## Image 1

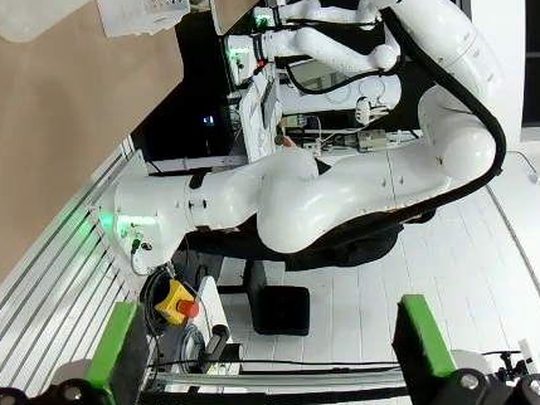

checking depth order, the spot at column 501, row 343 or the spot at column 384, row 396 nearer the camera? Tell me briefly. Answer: the spot at column 384, row 396
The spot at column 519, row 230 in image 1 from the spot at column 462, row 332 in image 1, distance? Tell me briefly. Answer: Straight line: 1.22 meters.
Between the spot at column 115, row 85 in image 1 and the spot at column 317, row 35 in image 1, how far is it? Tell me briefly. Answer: Estimated: 1.32 meters.
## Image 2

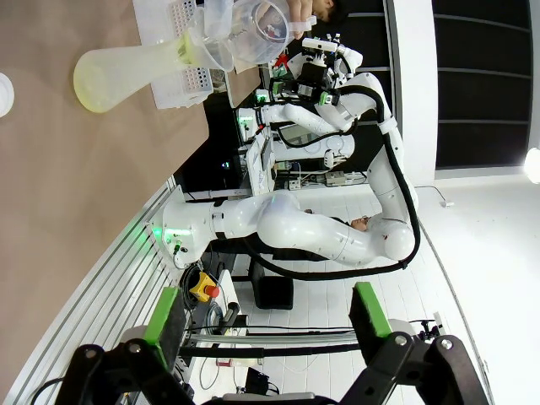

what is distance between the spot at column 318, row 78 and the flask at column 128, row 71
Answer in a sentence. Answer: My estimate is 0.42 meters.
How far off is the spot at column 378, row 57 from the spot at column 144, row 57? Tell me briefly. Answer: 4.67 meters or so.
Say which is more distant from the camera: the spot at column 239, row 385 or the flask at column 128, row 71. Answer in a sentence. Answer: The spot at column 239, row 385 is the farther one.
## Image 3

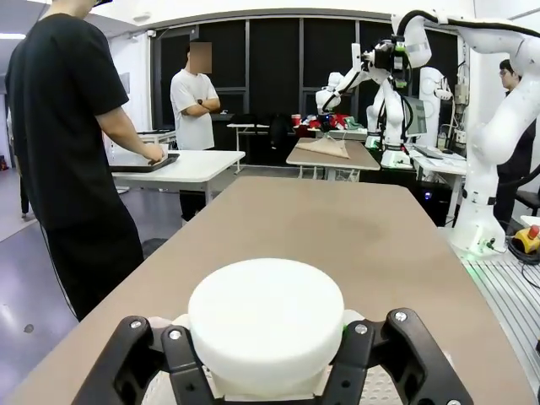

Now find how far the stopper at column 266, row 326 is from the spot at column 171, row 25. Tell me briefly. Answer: ~5.82 meters
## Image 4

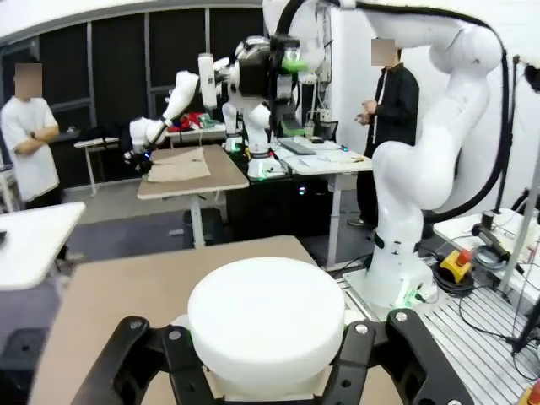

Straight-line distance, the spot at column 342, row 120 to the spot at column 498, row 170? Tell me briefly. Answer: Straight line: 3.91 meters.
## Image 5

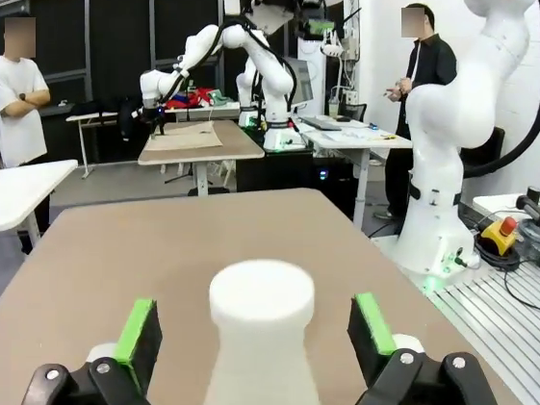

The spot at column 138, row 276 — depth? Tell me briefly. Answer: Approximately 0.46 meters.
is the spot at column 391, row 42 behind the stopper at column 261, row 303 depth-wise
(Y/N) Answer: Y.
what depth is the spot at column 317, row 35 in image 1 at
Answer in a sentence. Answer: I'd estimate 1.77 meters.
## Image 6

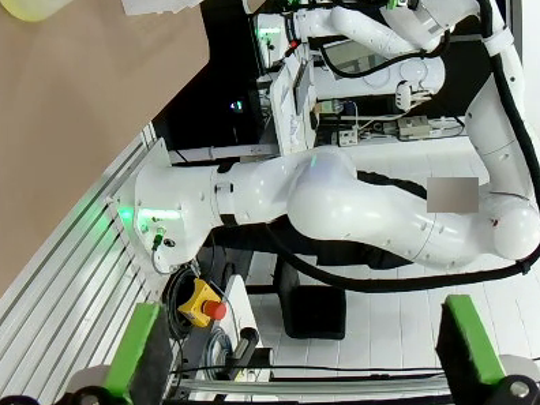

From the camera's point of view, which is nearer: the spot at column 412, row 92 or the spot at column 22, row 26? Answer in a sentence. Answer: It's the spot at column 22, row 26.
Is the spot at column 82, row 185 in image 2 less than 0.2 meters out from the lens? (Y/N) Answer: N.
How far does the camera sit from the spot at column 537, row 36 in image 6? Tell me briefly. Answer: About 3.86 meters.
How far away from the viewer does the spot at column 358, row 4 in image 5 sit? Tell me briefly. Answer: About 3.99 meters.
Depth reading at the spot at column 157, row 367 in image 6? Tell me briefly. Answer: 0.13 meters from the camera.
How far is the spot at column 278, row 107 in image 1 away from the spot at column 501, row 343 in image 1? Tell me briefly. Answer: Looks like 2.11 meters.
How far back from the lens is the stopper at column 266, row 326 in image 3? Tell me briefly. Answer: Roughly 0.09 meters.
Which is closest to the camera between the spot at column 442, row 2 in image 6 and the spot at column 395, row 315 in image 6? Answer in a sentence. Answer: Pretty sure it's the spot at column 442, row 2 in image 6.
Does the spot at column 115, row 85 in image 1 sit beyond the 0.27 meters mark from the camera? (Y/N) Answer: Y.
